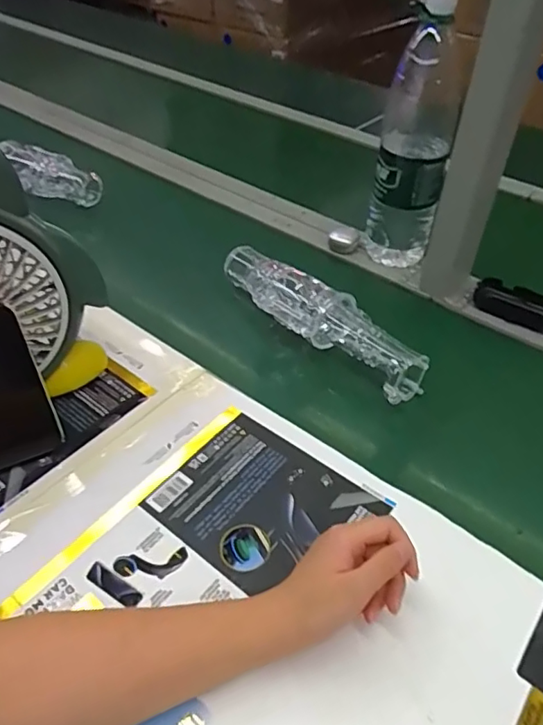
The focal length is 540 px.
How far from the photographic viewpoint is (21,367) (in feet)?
2.076

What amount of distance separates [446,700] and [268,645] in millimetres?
134

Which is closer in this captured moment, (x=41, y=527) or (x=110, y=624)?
(x=110, y=624)

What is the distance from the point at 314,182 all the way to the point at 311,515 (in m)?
1.549

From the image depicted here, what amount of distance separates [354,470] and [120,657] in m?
0.260

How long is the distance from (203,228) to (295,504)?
1.837 ft

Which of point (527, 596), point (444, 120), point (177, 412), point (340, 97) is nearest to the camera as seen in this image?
point (527, 596)

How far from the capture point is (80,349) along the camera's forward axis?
0.586m

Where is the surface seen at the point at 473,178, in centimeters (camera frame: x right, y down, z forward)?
(22.9, -20.7, 60.9)

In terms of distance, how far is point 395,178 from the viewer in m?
0.688

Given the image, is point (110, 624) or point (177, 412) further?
point (177, 412)

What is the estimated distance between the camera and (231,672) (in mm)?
366

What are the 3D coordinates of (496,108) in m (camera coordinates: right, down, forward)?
(0.231, -0.261, 0.556)

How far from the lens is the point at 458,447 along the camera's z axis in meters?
0.919

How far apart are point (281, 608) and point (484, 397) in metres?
0.613

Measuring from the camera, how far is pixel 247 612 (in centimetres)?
37.1

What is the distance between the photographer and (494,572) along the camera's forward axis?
44.6 cm

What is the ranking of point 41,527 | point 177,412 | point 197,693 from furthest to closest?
point 177,412 → point 41,527 → point 197,693

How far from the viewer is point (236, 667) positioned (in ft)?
1.197

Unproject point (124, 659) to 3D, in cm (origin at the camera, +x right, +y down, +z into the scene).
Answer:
(-9.6, 19.5, 35.4)

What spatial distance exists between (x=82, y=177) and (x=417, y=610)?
2.573ft

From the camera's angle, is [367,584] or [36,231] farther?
[36,231]

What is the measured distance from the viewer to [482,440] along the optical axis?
896 millimetres
